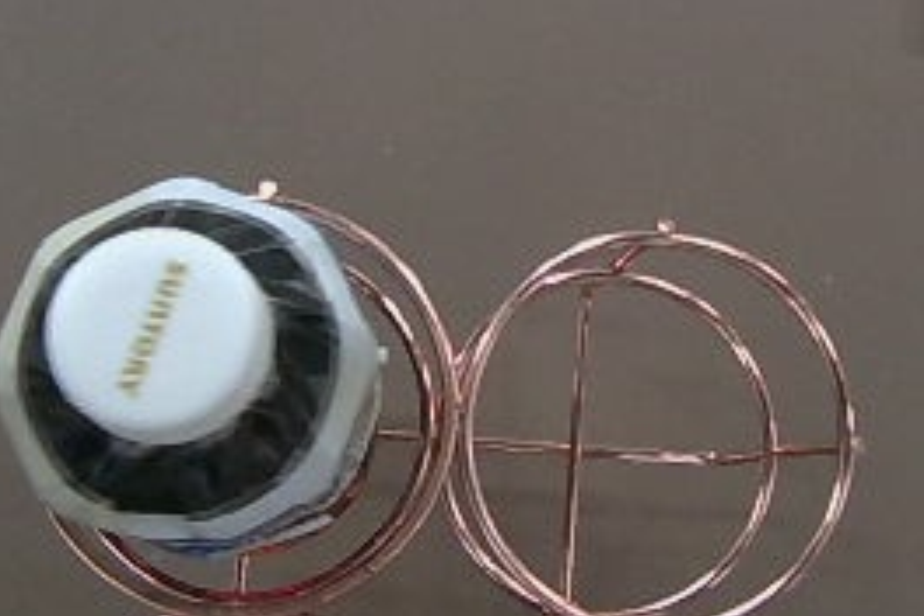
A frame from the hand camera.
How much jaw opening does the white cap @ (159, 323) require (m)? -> 0.035 m wide.
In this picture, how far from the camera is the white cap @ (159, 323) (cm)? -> I'd estimate 25.3 cm.
